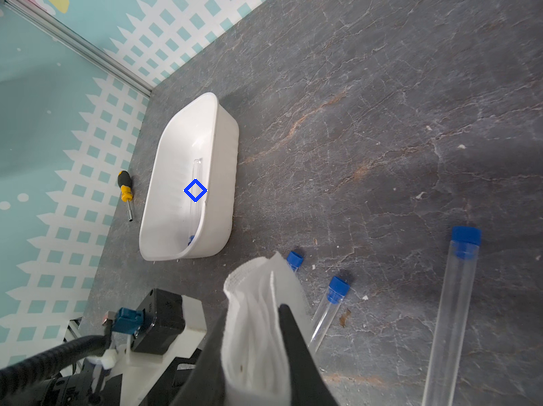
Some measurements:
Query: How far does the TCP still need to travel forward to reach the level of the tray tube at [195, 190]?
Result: about 0.317 metres
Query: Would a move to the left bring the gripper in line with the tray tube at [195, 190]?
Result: yes
